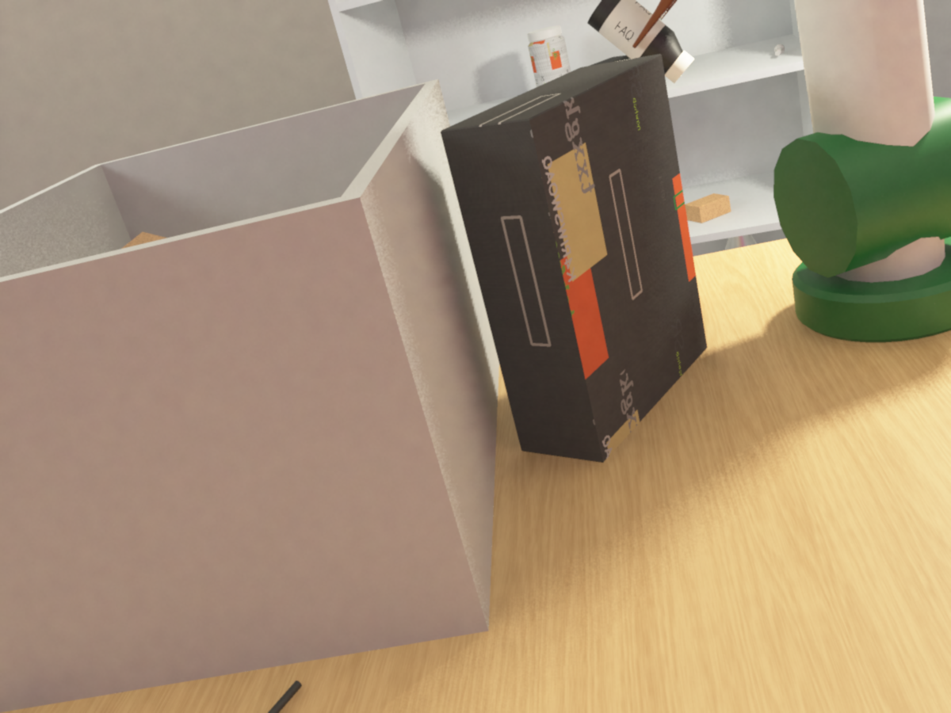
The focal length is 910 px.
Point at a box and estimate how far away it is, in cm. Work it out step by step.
Position in the image: (581, 252)
Opposite edges: (548, 82), (634, 428)
Apparent size = sqrt((634 - 548)^2 + (428 - 82)^2) = 357 px
Physical size: about 22.4 cm
Depth = focal length * physical size / apparent size = 910 * 22.4 / 357 = 57.1 cm
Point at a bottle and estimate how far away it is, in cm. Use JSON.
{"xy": [628, 27], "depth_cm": 89.2}
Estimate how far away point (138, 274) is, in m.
0.376
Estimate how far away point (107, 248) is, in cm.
73.7
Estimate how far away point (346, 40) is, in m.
1.426
